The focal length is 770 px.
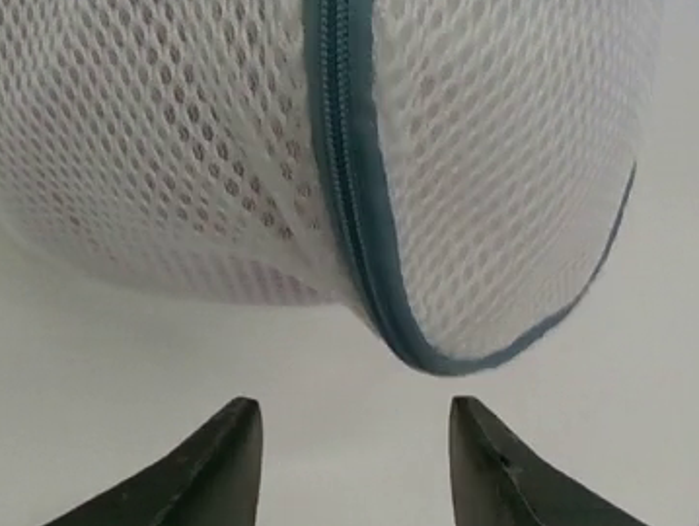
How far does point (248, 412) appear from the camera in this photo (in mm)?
137

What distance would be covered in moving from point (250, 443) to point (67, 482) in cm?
15.1

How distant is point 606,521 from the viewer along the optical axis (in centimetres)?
8.6

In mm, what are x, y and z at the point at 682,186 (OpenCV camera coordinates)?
(193, -45, 439)

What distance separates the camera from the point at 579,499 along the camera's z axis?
0.09 meters

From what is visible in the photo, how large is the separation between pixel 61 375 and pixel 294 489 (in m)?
0.11

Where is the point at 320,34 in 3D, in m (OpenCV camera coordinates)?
(-0.005, -0.036, 0.123)

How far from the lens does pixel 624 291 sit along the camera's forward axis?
0.42 meters

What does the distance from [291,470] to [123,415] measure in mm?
78

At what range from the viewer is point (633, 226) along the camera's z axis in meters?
0.42

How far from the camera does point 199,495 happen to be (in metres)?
0.10

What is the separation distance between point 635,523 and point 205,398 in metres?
0.22

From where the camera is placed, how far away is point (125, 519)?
0.09 metres

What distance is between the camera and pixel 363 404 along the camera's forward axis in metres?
0.33

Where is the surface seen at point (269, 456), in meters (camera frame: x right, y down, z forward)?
(-0.032, 0.078, 0.305)

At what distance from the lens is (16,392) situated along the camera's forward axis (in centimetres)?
24.5

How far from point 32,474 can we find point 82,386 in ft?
0.11
